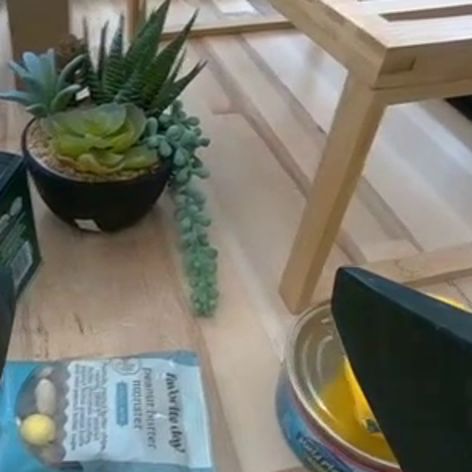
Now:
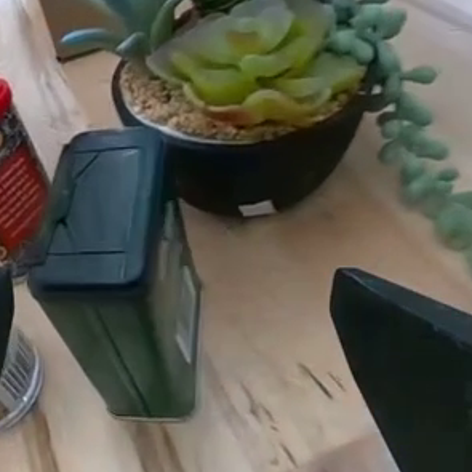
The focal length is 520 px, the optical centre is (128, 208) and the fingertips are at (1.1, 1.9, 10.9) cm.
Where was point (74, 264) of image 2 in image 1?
out of view
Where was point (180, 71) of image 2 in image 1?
[53, 131]
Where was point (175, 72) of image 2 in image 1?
[51, 131]
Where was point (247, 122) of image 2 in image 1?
[78, 169]
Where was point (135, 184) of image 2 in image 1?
out of view
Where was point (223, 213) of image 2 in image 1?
[70, 223]
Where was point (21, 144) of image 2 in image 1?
out of view
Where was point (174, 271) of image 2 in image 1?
[13, 235]
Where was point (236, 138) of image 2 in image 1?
[73, 176]
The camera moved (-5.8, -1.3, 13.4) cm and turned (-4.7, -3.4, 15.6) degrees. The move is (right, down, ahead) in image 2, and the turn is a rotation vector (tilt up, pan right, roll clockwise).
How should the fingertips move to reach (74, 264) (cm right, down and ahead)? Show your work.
In image 1: out of view, so can't triangulate
Depth by eye ≈ 12.6 cm
Right of the camera = (x - centre x) * depth / focal length = (74 - 128) * 12.6 / 520 = -1.3 cm
Down from the camera = (y - centre y) * depth / focal length = (264 - 208) * 12.6 / 520 = 1.4 cm
Offset = (right, down, depth) - fingertips = (-1.3, 1.4, 12.6) - (1.1, 1.9, 10.9) = (-2.4, -0.5, 1.7) cm
Between the fingers? no
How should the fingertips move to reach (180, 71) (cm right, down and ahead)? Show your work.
In image 1: (53, 131)
Lens distortion: small
Without the rotation = (53, 131) rotated by (4.7, 3.4, -15.6) degrees = (59, 107)
Disparity in x = 59 - 180 = -121 px
Pixels from centre = 59 - 128 = -69 px
Depth = (focal length * move right - pixels from centre * move ahead) / disparity = (520 * (-5.8) - (-69) * 13.4) / (-121) = (-3016 - (-924.6)) / (-121) = -2091.4 / (-121) = 17.3 cm
Right of the camera = (x - centre x) * depth / focal length = (180 - 128) * 17.3 / 520 = 1.7 cm
Down from the camera = (y - centre y) * depth / focal length = (71 - 208) * 17.3 / 520 = -4.6 cm
Offset = (right, down, depth) - fingertips = (1.7, -4.6, 17.3) - (1.1, 1.9, 10.9) = (0.6, -6.5, 6.4) cm
Between the fingers? no
